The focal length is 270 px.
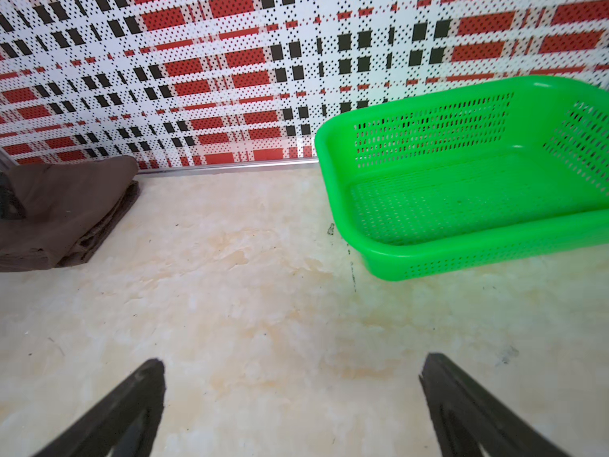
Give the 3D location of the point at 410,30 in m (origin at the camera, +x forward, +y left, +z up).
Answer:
(0.409, -0.157, 0.275)

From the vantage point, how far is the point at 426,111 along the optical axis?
42.2 centimetres

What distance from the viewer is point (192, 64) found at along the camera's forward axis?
18.12 inches

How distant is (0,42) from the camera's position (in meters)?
0.444

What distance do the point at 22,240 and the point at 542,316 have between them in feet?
2.387

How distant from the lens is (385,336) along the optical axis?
0.298 m

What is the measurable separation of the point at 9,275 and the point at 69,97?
0.329 m

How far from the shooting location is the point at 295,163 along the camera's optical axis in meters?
0.560

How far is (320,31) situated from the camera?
418mm

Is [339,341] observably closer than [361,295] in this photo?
Yes

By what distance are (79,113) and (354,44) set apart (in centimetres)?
56.1

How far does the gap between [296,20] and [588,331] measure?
0.506 m

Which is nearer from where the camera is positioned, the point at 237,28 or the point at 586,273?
the point at 586,273

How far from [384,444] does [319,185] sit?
0.350 m

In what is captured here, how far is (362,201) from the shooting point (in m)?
0.438

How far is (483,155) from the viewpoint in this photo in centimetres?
46.6

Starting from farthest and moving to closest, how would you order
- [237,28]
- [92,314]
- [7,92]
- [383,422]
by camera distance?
[7,92] → [237,28] → [92,314] → [383,422]

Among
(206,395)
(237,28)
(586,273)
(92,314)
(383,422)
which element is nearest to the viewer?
(383,422)

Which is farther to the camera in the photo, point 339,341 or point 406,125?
point 406,125

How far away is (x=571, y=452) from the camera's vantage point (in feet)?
0.737

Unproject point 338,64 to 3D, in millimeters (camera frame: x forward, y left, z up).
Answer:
(449, -56, 253)

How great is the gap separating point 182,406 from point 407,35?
545 mm

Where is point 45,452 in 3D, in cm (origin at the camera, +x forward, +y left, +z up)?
(5.8, 5.9, -4.7)
